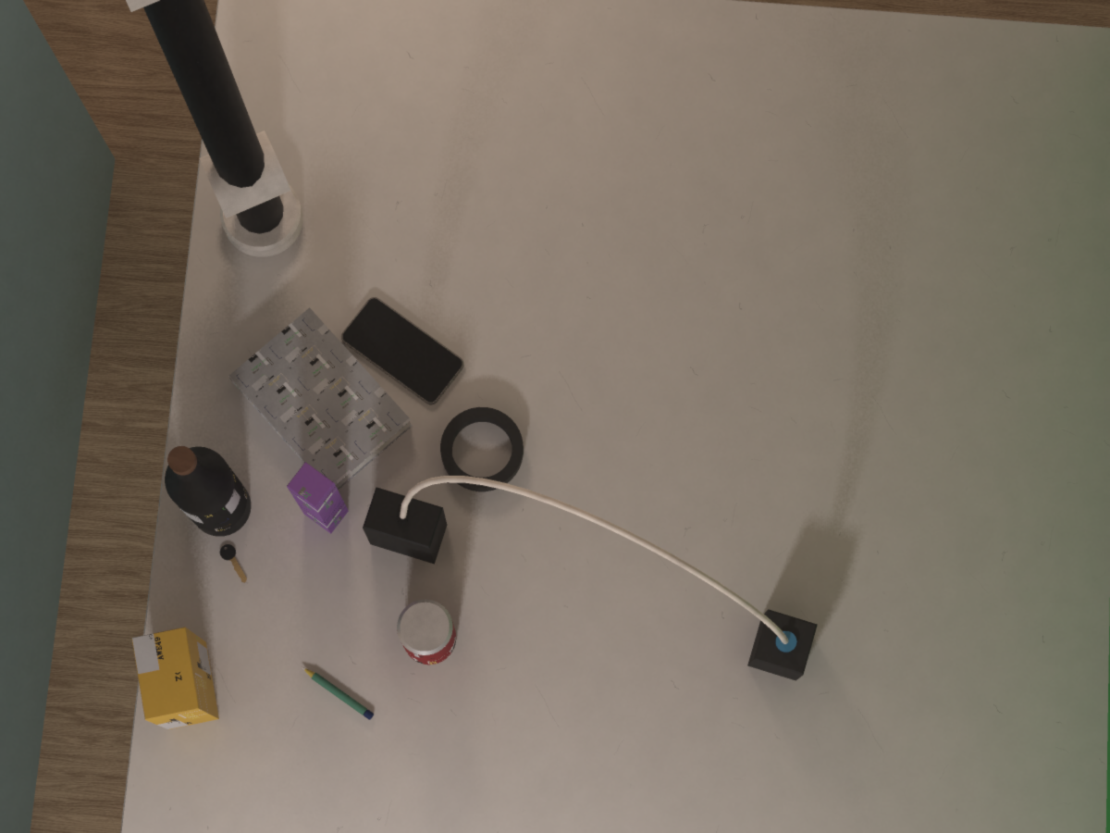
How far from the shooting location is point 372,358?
263.6 cm

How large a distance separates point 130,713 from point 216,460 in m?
1.132

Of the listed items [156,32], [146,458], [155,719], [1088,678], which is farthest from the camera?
[146,458]

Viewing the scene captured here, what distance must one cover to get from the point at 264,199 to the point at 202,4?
416 millimetres

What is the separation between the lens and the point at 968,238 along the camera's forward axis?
268.7 centimetres

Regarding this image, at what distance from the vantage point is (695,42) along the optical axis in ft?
8.996

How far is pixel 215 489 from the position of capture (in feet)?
7.866

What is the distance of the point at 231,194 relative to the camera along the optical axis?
247.6 centimetres

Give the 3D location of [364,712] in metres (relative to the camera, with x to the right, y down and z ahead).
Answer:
(-0.232, 0.361, 2.538)

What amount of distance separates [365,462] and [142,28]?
1.383 m

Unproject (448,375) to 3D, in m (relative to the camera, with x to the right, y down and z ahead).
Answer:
(-0.135, -0.052, 2.632)

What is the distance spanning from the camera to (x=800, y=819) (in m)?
2.525

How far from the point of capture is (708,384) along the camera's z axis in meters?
2.641

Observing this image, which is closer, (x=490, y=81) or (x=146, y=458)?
(x=490, y=81)

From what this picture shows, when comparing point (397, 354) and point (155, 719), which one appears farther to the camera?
point (397, 354)

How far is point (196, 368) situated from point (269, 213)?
223 millimetres

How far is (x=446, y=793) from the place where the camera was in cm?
252.7
